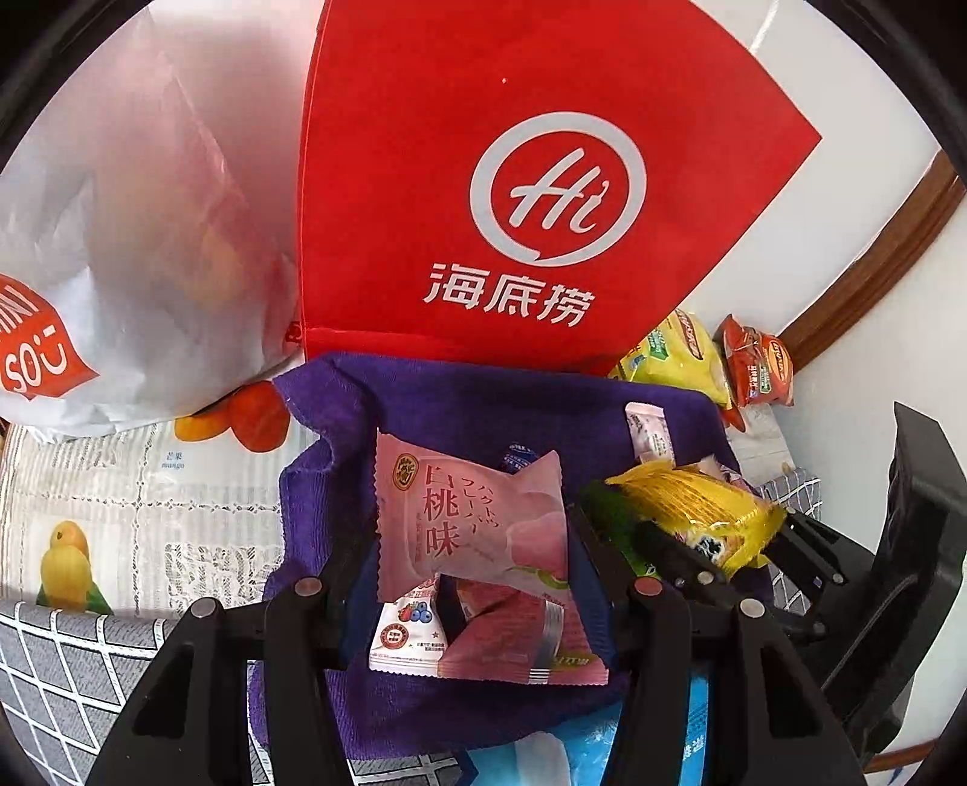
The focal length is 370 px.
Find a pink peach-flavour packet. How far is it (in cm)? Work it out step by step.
Position in the image: (454, 517)
Edges: (378, 517), (565, 520)
Apparent span = sqrt((565 - 378)^2 + (520 - 517)^2) = 187 px
Actual span: about 5.4 cm
Distance = focal length * actual span / apparent span = 370 * 5.4 / 187 = 10.7 cm
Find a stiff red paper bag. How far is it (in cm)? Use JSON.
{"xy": [518, 181], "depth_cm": 13.4}
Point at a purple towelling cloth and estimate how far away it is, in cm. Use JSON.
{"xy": [461, 410], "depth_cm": 24.2}
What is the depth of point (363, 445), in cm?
19.1
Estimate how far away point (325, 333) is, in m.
0.195
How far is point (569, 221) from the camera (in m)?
0.155
